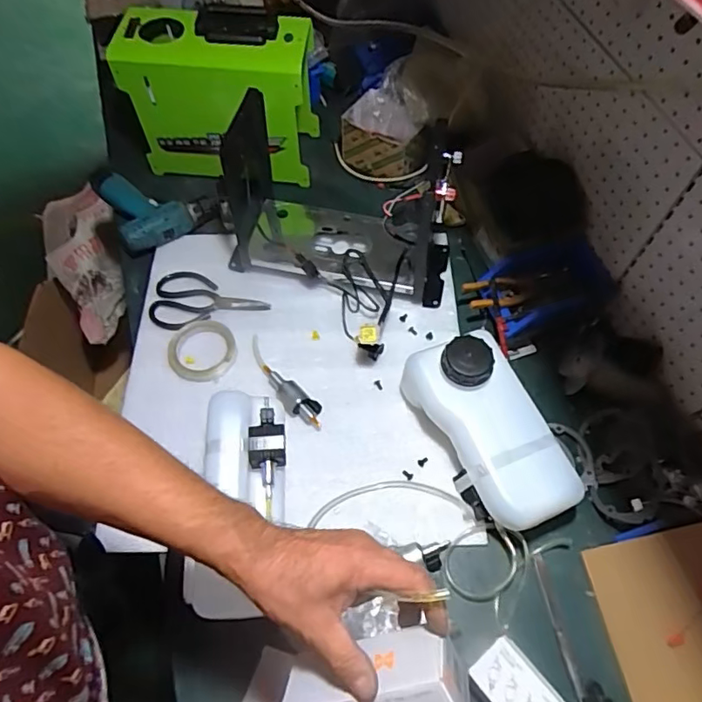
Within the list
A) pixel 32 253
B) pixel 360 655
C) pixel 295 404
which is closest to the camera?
pixel 360 655

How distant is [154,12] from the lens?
85.3 cm

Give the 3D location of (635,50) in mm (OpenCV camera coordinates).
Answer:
(370, -392, 698)

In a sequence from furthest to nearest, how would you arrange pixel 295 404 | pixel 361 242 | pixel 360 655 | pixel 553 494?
pixel 361 242, pixel 295 404, pixel 553 494, pixel 360 655

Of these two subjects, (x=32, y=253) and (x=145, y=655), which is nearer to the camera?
(x=145, y=655)

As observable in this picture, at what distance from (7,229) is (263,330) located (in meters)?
1.34

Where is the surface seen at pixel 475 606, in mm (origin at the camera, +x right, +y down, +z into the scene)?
(157, 320, 687)

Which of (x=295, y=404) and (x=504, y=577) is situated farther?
(x=295, y=404)

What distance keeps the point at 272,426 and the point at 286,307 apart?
279 mm

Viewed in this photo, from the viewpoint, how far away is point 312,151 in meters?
1.09

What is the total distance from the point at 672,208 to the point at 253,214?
25.38 inches

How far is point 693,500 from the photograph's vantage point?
0.67 m

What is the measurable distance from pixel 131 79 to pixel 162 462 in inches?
27.55

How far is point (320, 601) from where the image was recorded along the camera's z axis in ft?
1.30

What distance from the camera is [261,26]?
83.8cm

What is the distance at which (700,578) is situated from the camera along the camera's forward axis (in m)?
0.63

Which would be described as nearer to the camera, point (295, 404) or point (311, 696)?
point (311, 696)

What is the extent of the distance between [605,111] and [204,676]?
35.85 inches

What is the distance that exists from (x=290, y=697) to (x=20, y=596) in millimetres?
214

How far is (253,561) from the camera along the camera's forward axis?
398mm

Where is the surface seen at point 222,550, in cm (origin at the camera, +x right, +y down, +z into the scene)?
(-9.3, 14.4, 39.9)

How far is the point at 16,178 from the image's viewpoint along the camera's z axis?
188.9cm

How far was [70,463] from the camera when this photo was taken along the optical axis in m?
0.38
